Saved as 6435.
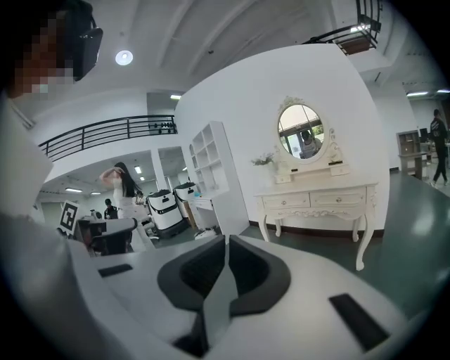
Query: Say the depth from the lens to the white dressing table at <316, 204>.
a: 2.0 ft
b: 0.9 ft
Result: a
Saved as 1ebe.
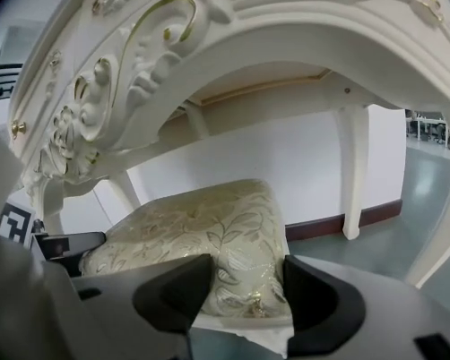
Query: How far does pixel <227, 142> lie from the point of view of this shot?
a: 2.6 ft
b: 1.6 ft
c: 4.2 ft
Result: b
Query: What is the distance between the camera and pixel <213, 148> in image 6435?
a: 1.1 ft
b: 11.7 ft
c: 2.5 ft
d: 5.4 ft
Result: d
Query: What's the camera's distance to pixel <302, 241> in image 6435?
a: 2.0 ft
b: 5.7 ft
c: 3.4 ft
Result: c
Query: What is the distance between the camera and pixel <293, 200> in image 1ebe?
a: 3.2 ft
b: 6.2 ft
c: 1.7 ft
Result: c
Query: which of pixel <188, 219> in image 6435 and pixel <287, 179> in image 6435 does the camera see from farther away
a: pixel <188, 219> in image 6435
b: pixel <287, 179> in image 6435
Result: a
